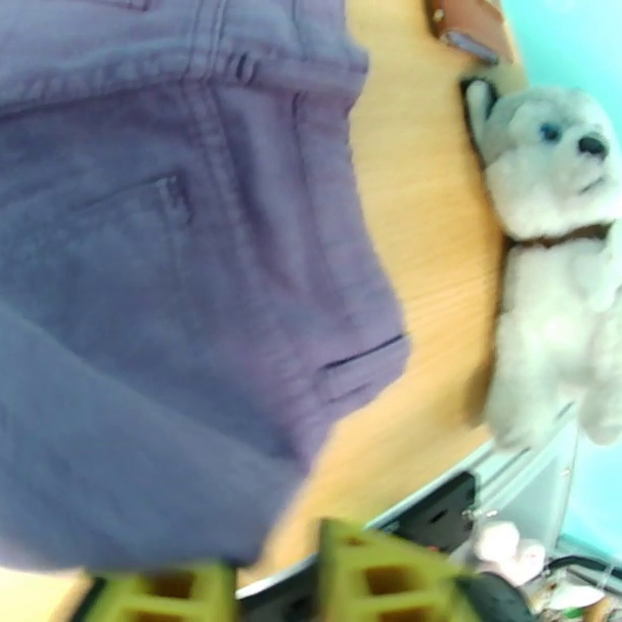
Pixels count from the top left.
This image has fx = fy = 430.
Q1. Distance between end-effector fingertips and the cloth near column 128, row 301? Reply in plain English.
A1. 9.5 centimeters away.

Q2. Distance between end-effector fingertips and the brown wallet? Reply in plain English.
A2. 28.3 centimeters away.

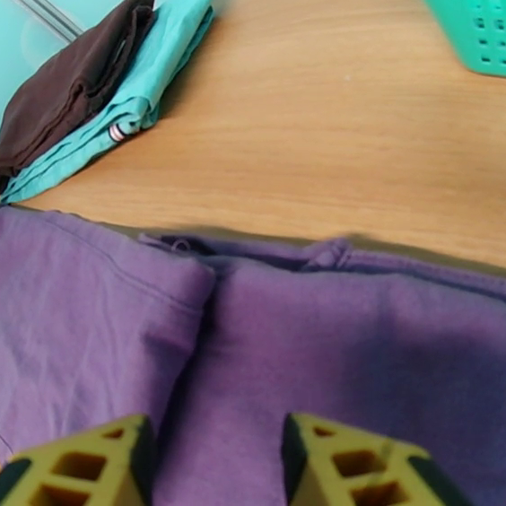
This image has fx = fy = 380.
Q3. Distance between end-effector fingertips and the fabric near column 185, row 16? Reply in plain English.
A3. 35.1 centimeters away.

